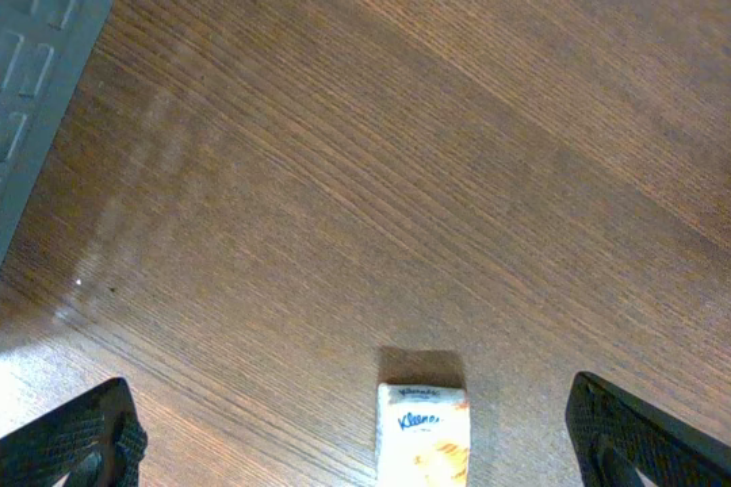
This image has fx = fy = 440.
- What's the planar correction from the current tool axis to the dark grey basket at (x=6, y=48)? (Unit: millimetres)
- left: 155 mm, then up: 65 mm
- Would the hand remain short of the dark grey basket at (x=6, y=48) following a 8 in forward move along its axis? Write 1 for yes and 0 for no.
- 0
